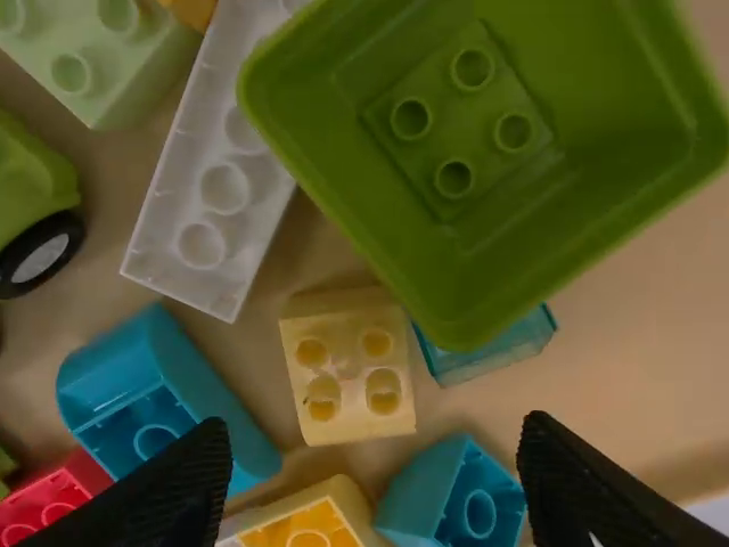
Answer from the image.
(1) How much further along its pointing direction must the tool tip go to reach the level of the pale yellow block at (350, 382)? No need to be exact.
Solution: The pale yellow block at (350, 382): 1 inch.
